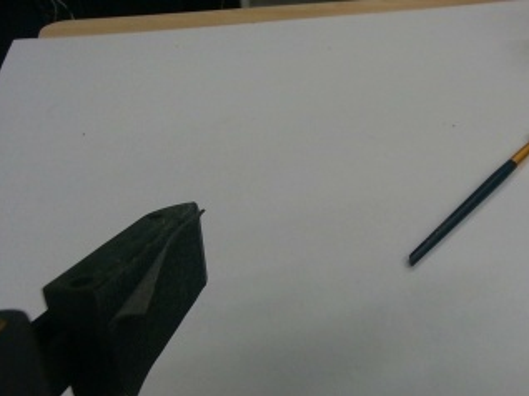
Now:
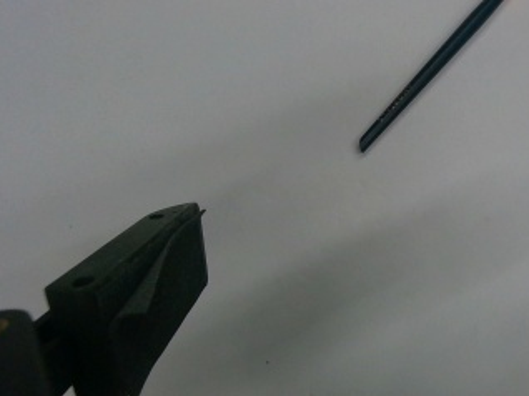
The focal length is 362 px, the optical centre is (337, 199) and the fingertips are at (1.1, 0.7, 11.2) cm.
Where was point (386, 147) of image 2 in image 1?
[432, 265]
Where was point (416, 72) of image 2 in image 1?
[453, 210]
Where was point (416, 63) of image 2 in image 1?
[453, 203]
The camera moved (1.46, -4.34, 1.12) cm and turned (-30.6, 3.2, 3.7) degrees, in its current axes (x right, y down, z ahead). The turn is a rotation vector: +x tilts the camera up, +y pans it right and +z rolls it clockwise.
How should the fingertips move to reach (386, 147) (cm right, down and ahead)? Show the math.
In image 1: (432, 265)
Lens distortion: small
Without the rotation = (432, 265) rotated by (30.6, -3.2, -3.7) degrees = (412, 60)
Parallax in y = 60 - 147 = -87 px
Pixels from centre = 60 - 199 = -139 px
Depth = (focal length * move down - pixels from centre * move ahead) / parallax = (362 * (-4.34) - (-139) * 1.12) / (-87) = (-1571.08 - (-155.68)) / (-87) = -1415.4 / (-87) = 16.3 cm
Right of the camera = (x - centre x) * depth / focal length = (386 - 337) * 16.3 / 362 = 2.2 cm
Down from the camera = (y - centre y) * depth / focal length = (147 - 199) * 16.3 / 362 = -2.3 cm
Offset = (right, down, depth) - fingertips = (2.2, -2.3, 16.3) - (1.1, 0.7, 11.2) = (1.1, -3.0, 5.1) cm
Between the fingers? no
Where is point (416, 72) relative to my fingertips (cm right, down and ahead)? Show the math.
In image 1: (453, 210)
Lens distortion: small
Without the rotation = (453, 210) rotated by (30.6, -3.2, -3.7) degrees = (439, -7)
Parallax in y = -7 - 72 = -79 px
Pixels from centre = -7 - 199 = -206 px
Depth = (focal length * move down - pixels from centre * move ahead) / parallax = (362 * (-4.34) - (-206) * 1.12) / (-79) = (-1571.08 - (-230.72)) / (-79) = -1340.36 / (-79) = 17.0 cm
Right of the camera = (x - centre x) * depth / focal length = (416 - 337) * 17.0 / 362 = 3.7 cm
Down from the camera = (y - centre y) * depth / focal length = (72 - 199) * 17.0 / 362 = -6.0 cm
Offset = (right, down, depth) - fingertips = (3.7, -6.0, 17.0) - (1.1, 0.7, 11.2) = (2.6, -6.7, 5.8) cm
Between the fingers? no
